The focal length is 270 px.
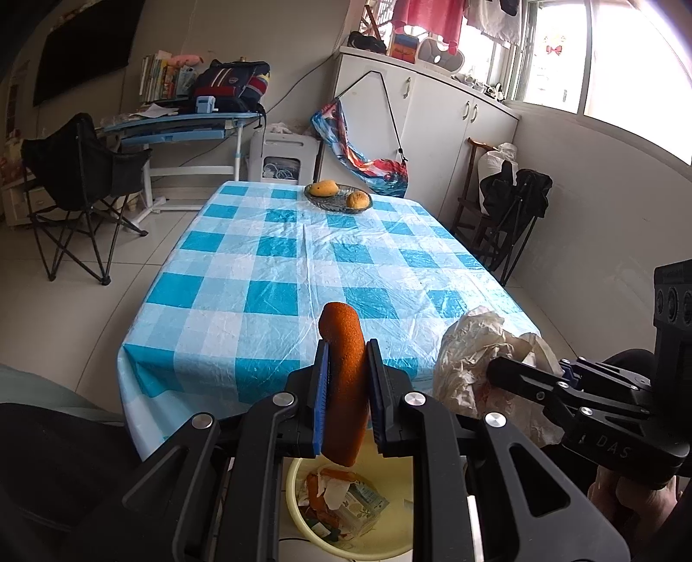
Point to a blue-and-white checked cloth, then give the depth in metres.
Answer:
(303, 268), 0.327 metres

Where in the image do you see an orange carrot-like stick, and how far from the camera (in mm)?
(344, 381), 101 mm

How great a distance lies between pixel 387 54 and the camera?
118.6 cm

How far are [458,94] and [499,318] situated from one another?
1.546 meters

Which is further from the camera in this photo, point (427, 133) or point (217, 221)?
point (427, 133)

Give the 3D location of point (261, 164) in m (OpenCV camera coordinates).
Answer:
(-0.427, -0.599, 1.231)

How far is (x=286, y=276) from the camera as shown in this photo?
307 mm

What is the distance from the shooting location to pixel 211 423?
63 mm

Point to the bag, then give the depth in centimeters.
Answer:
[472,350], 14.2 centimeters

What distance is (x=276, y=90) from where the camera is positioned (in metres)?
1.188

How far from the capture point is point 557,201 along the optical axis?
1070 mm

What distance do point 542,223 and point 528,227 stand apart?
15.9cm

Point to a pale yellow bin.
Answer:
[303, 523]

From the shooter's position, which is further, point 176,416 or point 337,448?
point 176,416

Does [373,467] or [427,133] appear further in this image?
[427,133]

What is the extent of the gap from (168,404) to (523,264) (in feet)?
5.529

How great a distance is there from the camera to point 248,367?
19.7 centimetres

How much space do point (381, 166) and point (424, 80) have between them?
56.3 centimetres

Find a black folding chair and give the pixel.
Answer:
(78, 182)

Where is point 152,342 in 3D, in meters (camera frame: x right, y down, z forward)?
(-0.167, 0.053, 0.184)

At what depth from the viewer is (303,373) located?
96 millimetres

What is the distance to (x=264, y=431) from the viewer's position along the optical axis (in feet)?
0.203
